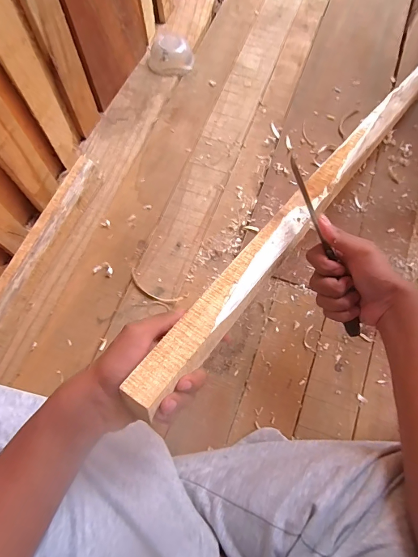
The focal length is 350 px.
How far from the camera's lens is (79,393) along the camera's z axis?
0.975 feet

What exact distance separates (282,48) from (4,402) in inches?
34.56

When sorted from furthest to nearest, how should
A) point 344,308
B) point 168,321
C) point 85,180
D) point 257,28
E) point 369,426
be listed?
point 257,28
point 85,180
point 369,426
point 344,308
point 168,321

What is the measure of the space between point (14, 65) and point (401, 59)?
778mm

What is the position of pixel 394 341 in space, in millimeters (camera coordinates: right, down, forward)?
(198, 68, 368)

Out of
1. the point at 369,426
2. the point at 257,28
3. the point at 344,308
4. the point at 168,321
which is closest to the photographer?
the point at 168,321

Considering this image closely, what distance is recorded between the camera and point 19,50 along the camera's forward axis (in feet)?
1.59

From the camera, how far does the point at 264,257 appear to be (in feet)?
1.26

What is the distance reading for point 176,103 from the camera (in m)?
0.75

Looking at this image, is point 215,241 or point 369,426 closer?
point 369,426

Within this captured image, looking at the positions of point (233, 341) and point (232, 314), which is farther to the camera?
point (233, 341)

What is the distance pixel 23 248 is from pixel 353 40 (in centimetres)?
84.7

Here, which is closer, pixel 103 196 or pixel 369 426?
pixel 369 426

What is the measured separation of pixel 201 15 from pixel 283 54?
0.733 ft

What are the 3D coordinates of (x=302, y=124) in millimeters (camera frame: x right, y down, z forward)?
(192, -314, 718)

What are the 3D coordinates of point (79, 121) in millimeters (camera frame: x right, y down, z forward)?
(-242, -293, 669)

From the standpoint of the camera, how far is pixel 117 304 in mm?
588

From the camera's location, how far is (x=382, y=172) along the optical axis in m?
0.68

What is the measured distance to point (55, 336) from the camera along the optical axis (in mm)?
567

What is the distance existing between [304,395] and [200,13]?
0.89 meters

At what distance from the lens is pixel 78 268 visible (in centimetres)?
60.3

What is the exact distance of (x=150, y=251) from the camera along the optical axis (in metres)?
0.62

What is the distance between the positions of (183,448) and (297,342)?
239mm
